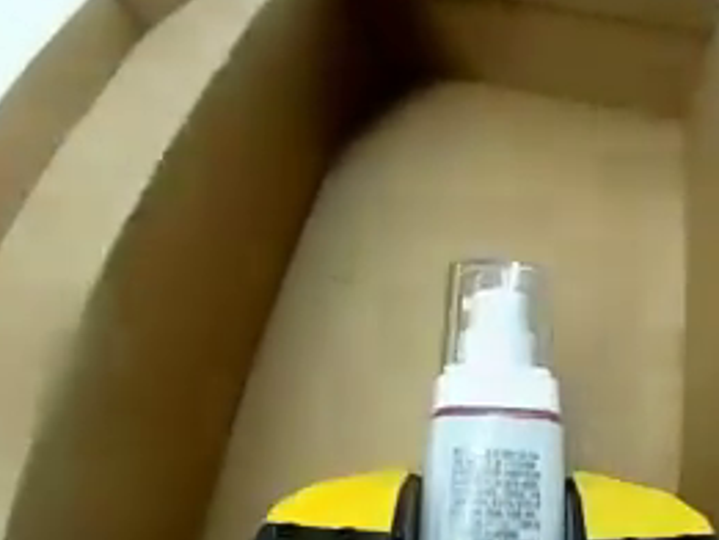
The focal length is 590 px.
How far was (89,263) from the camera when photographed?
0.417 ft

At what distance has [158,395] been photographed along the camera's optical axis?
151 millimetres

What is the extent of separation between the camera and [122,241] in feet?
0.429

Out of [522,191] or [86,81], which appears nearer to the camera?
[522,191]

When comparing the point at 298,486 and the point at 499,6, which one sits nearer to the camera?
the point at 298,486

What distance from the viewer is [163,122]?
148mm

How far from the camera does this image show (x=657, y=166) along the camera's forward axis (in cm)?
22.1

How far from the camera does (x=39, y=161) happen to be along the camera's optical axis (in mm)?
256

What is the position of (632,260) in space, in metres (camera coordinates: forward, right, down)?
(0.202, 0.102, -0.002)

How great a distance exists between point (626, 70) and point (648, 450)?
154mm

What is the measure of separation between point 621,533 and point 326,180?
0.603 ft

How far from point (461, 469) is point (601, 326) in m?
0.112

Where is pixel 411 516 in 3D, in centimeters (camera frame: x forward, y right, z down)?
(10.3, 0.8, 4.6)

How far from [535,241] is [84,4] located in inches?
10.12

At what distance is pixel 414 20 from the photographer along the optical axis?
0.231m

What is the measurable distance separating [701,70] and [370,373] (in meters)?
0.179

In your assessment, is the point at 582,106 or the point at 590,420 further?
the point at 582,106

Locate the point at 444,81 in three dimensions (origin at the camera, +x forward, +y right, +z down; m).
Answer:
(0.256, 0.038, -0.087)

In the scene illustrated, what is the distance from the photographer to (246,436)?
190 mm

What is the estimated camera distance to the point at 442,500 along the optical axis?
102 mm

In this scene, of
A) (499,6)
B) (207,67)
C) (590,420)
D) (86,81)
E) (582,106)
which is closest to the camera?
(207,67)

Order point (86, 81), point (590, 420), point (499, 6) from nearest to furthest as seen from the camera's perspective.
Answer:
1. point (590, 420)
2. point (499, 6)
3. point (86, 81)

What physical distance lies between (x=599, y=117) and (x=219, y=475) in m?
0.213
